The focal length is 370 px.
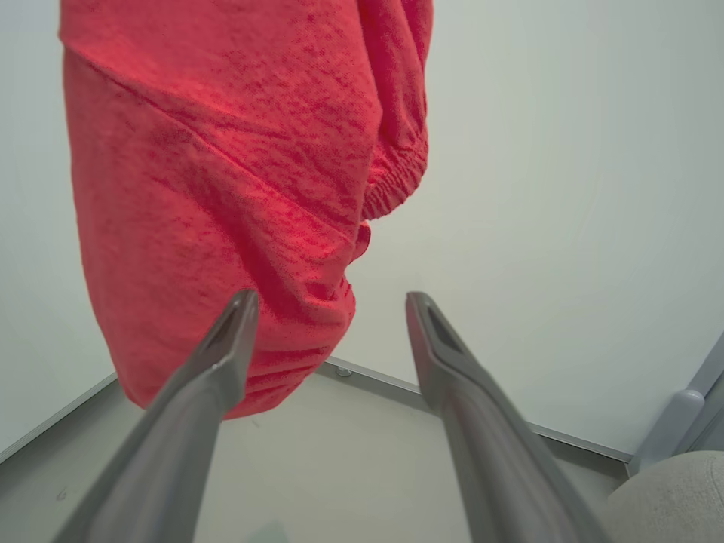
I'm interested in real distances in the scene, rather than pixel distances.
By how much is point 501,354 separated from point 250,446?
0.481 meters

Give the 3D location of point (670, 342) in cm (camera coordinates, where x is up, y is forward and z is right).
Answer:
(-10.4, 58.1, 45.1)

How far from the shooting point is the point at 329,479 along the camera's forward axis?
627mm

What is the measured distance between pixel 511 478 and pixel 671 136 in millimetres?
594

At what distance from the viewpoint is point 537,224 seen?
0.572m

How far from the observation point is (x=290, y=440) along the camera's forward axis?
26.88 inches

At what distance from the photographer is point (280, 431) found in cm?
69.8

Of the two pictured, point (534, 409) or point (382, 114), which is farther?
point (534, 409)

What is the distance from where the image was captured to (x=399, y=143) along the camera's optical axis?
142 millimetres

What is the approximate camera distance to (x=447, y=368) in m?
0.081

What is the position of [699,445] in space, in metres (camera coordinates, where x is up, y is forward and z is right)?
(-0.271, 0.610, 0.526)

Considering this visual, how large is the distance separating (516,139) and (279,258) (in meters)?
0.509

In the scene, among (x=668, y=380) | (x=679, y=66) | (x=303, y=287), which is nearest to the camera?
(x=303, y=287)

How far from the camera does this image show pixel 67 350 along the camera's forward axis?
21.74 inches

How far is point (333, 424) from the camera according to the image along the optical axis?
28.89 inches

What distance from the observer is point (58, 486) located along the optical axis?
1.733ft

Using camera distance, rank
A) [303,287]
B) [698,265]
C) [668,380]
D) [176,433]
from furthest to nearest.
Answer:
[668,380] > [698,265] > [303,287] > [176,433]

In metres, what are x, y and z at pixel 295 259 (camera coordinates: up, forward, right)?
(0.004, 0.129, -0.024)

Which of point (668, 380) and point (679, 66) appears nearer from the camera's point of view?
point (679, 66)

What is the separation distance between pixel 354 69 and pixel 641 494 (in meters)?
0.483

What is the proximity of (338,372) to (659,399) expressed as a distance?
57.5 cm

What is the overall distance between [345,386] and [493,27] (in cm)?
70.2
